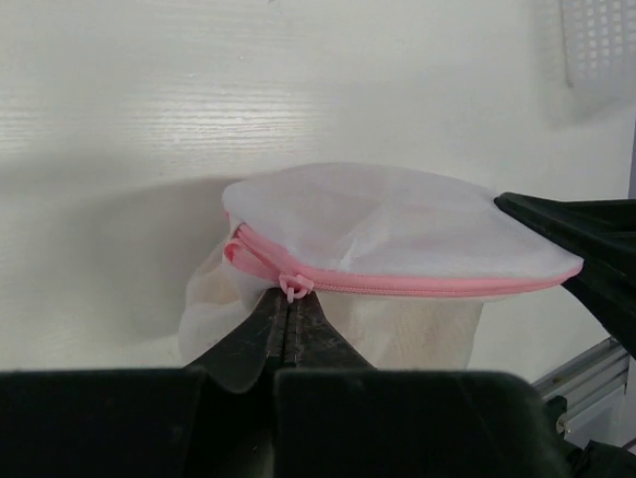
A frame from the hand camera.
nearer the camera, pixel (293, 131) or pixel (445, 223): pixel (445, 223)
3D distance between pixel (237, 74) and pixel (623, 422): 83.7 cm
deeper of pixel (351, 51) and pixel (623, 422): pixel (623, 422)
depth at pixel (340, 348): 8.7 cm
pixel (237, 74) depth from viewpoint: 27.9 cm
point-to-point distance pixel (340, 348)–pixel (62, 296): 21.5 cm
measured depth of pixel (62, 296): 24.0 cm
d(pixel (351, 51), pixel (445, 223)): 21.9 cm
